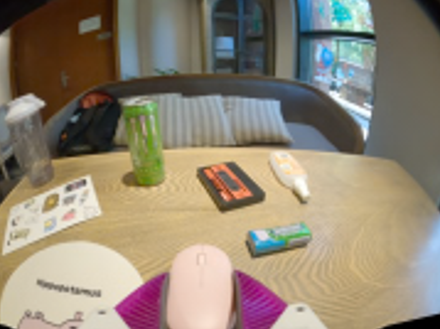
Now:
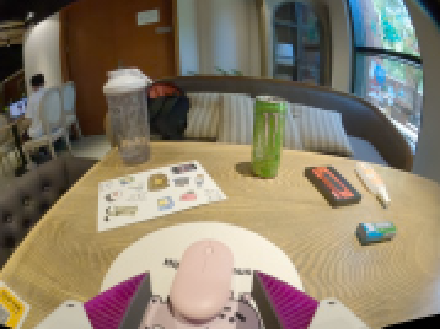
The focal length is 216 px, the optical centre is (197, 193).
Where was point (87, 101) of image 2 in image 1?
hidden
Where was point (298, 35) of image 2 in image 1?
[239, 27]
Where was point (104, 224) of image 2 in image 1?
[7, 248]
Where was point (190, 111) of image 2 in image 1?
[121, 117]
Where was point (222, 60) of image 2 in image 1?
[161, 60]
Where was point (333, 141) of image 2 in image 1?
[268, 130]
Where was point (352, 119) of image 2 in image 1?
[292, 105]
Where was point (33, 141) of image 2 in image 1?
out of view
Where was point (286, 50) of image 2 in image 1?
[226, 43]
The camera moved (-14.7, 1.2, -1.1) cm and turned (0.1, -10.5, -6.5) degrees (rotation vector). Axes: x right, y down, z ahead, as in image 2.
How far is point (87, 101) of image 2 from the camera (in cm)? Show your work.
Same point in image 1: hidden, so can't triangulate
Depth by eye ≈ 287.2 cm
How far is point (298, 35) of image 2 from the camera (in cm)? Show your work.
Same point in image 1: (239, 27)
Lens distortion: too large to triangulate
Depth by eye ≈ 173.1 cm
